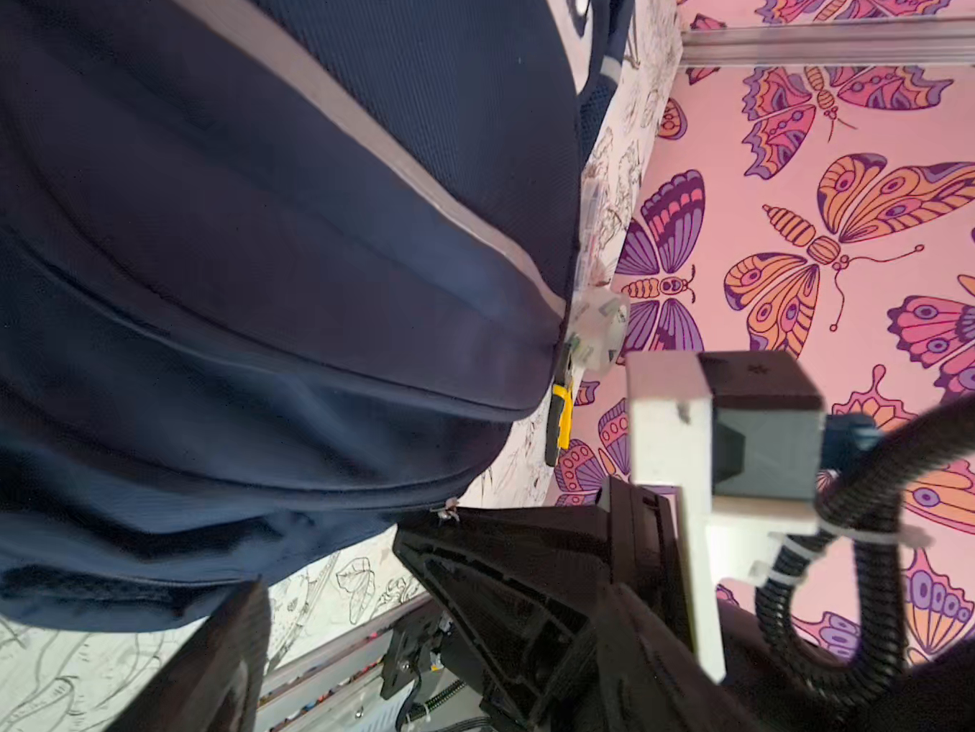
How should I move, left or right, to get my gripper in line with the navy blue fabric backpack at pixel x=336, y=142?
left
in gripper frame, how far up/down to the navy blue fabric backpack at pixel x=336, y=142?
7.4 centimeters up
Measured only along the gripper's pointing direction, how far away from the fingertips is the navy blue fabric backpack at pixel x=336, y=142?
approx. 6.4 centimeters
